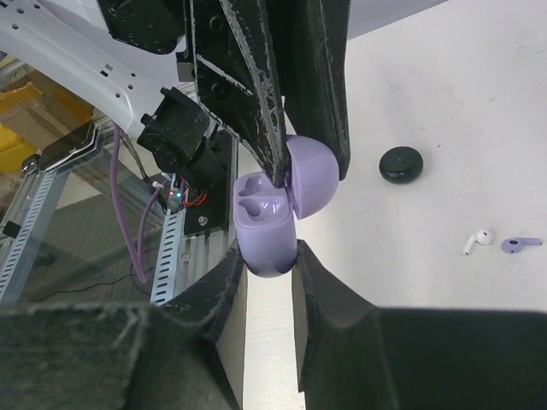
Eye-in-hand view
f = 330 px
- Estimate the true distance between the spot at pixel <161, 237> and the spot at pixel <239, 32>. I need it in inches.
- Straight line: 17.0 in.
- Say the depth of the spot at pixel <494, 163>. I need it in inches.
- That's 14.2 in.
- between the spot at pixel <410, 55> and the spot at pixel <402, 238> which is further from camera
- The spot at pixel <410, 55>, by depth.
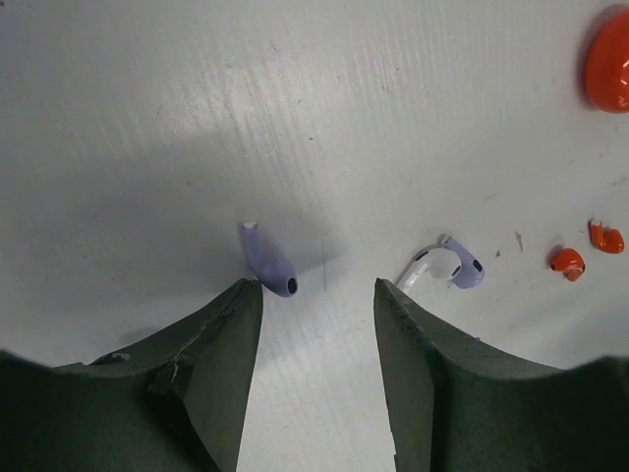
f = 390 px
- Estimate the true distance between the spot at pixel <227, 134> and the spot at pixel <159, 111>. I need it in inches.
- Straight line: 0.9 in.
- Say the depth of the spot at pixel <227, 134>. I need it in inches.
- That's 5.2 in.
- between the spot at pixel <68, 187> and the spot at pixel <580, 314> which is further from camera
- The spot at pixel <580, 314>, by depth.
